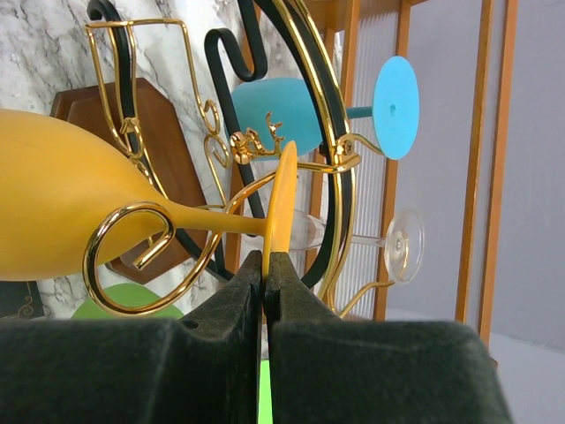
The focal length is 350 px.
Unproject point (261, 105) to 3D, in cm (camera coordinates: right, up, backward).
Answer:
(-2.1, 10.0, -32.2)

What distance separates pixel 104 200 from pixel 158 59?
322 mm

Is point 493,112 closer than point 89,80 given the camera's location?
No

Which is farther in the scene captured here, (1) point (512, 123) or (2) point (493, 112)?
(1) point (512, 123)

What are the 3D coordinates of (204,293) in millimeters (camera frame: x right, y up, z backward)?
(-107, -107, -467)

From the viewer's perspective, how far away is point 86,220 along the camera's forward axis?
0.137 meters

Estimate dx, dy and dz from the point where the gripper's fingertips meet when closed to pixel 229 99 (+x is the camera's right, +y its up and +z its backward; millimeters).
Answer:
(-30, 94, -80)

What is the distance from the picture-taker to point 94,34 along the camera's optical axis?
35.2cm

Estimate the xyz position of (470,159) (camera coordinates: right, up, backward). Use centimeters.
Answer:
(18.3, 5.3, -33.9)

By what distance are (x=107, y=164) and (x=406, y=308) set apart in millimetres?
749

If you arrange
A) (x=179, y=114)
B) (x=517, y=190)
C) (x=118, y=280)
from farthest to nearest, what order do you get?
(x=517, y=190) > (x=179, y=114) > (x=118, y=280)

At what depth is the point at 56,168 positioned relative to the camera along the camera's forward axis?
13.5 centimetres

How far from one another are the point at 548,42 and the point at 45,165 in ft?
1.961

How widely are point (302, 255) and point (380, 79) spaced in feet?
1.142

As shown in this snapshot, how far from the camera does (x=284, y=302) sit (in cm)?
8.8

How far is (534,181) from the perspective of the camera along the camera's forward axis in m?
0.529

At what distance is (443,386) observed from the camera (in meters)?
0.031

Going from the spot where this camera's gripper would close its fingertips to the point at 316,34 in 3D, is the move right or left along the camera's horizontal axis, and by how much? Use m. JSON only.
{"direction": "right", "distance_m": 0.023}

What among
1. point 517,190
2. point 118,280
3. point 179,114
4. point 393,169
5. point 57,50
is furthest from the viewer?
point 517,190

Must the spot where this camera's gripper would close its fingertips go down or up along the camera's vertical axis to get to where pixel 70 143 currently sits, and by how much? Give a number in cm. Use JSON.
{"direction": "up", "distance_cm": 4.7}

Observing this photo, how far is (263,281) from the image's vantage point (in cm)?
10.9

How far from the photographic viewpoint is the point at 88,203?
0.138m

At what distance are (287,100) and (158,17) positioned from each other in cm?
21.4

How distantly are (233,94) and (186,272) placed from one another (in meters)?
0.229

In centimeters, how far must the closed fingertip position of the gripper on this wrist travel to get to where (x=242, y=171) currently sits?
11.2

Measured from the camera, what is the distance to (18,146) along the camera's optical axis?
133 millimetres

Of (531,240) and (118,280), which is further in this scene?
(531,240)
